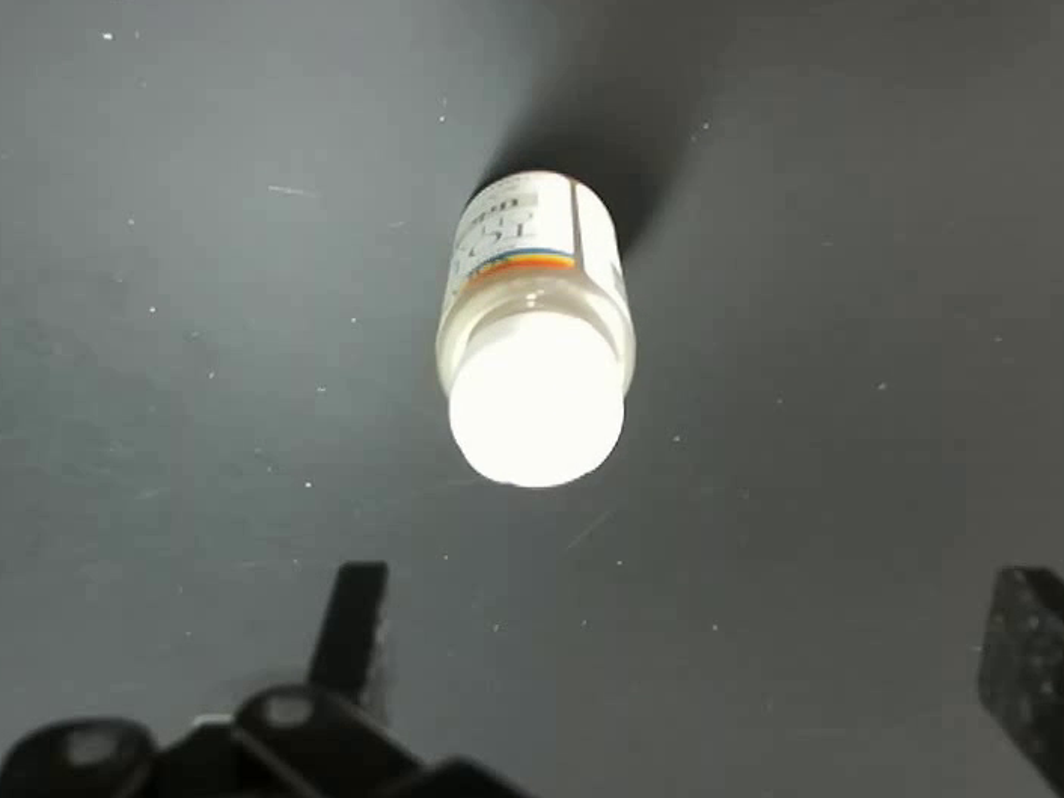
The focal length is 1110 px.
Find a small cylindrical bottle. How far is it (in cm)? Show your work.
Position in the image: (534, 329)
Edges: (437, 347), (628, 312)
Size in the image = √((628 − 437)² + (347 − 312)²) = 194 px
Actual size ≈ 4.8 cm
Depth = focal length × actual size / size in the image = 1110 × 4.8 / 194 = 27.5 cm
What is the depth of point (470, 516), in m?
0.408
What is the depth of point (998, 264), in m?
0.348
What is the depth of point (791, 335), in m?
0.364
